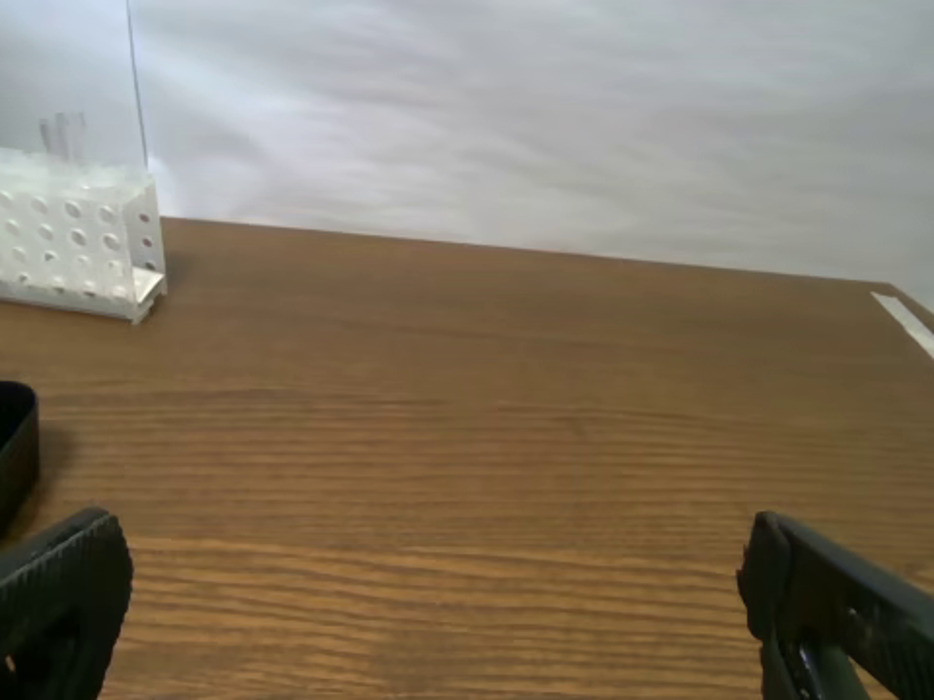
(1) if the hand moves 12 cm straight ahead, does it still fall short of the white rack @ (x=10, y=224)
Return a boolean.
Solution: True
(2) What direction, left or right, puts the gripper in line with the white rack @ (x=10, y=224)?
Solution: The white rack @ (x=10, y=224) lies to the gripper's left.
